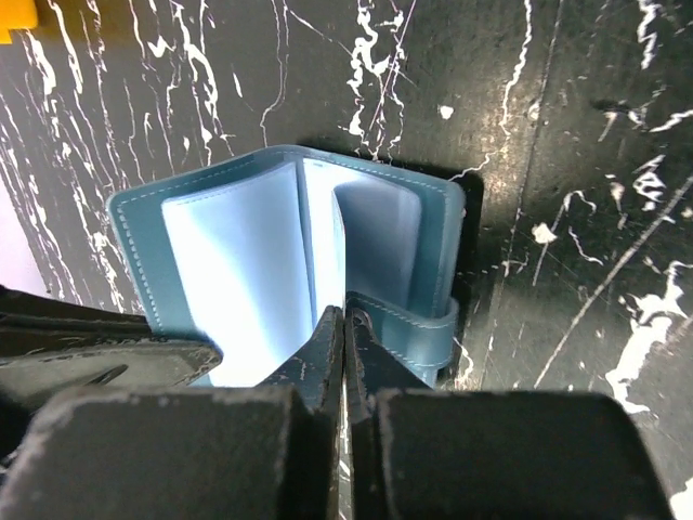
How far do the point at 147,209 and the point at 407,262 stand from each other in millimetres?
92

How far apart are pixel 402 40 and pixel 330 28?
3.0 centimetres

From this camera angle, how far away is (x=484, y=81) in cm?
12.3

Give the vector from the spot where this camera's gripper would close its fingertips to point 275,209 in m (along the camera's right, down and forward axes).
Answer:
(-0.027, -0.041, 0.016)

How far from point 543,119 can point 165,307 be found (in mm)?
145

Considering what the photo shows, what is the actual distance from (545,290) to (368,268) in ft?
0.207

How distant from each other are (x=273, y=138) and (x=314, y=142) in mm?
25

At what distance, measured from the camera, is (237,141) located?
0.667 feet

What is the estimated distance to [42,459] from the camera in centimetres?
3.1

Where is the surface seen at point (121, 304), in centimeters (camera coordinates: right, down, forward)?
(-22.0, 3.9, 40.5)

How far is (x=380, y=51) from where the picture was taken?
0.460 ft

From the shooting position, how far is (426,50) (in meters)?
0.131

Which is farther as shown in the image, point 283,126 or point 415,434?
point 283,126

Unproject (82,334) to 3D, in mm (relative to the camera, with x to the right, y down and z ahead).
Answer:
(-100, 26, 156)

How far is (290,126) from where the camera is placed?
0.178 metres

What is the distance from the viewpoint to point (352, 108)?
6.12 inches

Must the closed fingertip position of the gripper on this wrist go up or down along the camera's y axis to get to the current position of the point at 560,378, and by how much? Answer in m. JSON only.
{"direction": "down", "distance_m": 0.020}

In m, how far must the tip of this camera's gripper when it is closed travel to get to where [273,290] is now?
0.041

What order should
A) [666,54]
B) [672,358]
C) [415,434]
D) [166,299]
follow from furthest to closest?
1. [166,299]
2. [672,358]
3. [666,54]
4. [415,434]

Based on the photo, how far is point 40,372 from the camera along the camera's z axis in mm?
149

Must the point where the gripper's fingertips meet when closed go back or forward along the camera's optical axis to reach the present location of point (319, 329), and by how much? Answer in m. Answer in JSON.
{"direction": "back", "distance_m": 0.031}

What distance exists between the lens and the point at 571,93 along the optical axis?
111 millimetres

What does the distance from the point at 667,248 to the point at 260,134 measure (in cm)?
15.8

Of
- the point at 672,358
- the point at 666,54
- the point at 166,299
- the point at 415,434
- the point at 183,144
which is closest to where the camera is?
the point at 415,434

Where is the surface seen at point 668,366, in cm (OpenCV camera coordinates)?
(9.2, 3.0, 12.2)

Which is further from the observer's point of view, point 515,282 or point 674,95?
point 515,282

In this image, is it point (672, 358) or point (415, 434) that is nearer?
point (415, 434)
